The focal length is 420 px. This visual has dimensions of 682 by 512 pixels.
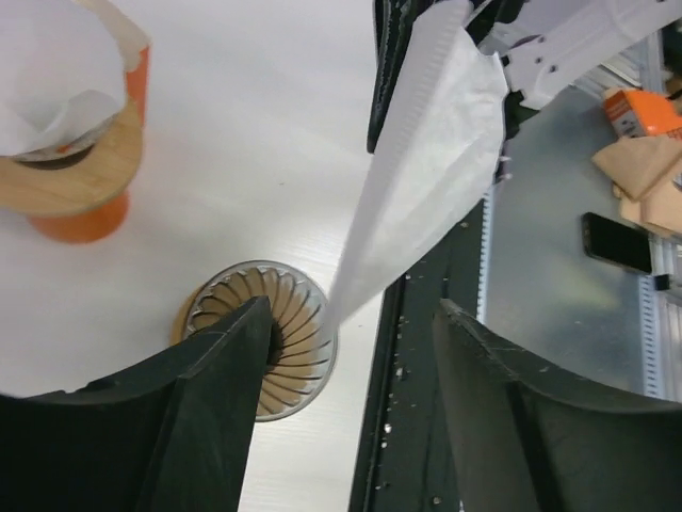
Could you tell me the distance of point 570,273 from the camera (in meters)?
0.665

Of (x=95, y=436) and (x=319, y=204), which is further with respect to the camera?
(x=319, y=204)

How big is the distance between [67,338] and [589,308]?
707 millimetres

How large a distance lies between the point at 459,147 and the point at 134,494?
11.7 cm

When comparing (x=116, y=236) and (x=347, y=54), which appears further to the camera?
(x=347, y=54)

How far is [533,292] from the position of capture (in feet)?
2.042

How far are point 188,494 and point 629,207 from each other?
87.7cm

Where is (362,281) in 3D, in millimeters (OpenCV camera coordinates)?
(5, 8, 136)

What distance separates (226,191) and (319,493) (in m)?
0.340

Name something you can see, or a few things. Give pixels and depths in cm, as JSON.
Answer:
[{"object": "orange stand", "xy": [80, 172], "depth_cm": 28.4}, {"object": "orange box", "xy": [639, 107], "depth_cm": 76.5}, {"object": "filter", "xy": [426, 172], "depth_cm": 12.6}, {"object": "phone", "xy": [617, 241], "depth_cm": 71.5}, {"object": "dripper", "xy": [289, 341], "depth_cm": 34.3}]

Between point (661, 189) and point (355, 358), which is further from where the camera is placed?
point (661, 189)

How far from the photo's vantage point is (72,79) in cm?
24.0

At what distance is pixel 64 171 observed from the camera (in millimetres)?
280

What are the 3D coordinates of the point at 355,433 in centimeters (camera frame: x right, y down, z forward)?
(1.0, 19.8, 46.5)

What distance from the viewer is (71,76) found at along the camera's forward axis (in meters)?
0.247

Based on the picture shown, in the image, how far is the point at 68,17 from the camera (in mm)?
243

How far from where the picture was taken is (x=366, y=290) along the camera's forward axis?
0.453 feet

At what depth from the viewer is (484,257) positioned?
59.9 cm
